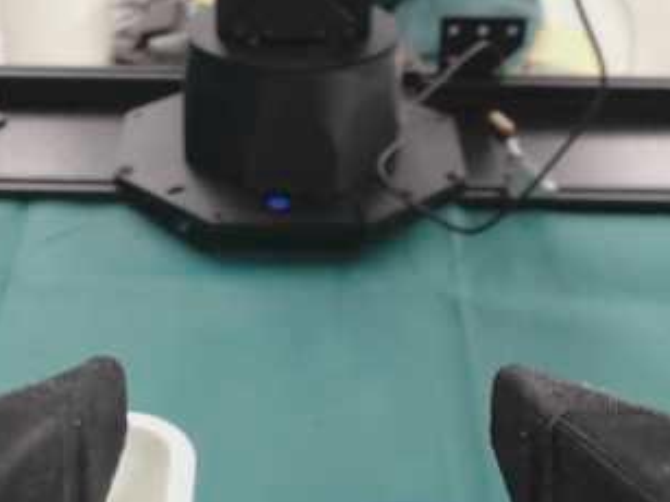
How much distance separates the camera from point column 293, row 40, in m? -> Estimated at 0.730 m.
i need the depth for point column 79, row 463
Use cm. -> The depth is 14.0 cm.
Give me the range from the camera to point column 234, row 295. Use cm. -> 72.1 cm or so.
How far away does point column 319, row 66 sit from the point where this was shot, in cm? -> I'd say 71.8 cm.
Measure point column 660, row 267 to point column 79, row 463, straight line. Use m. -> The distance is about 0.647 m.
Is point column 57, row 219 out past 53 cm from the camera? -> Yes
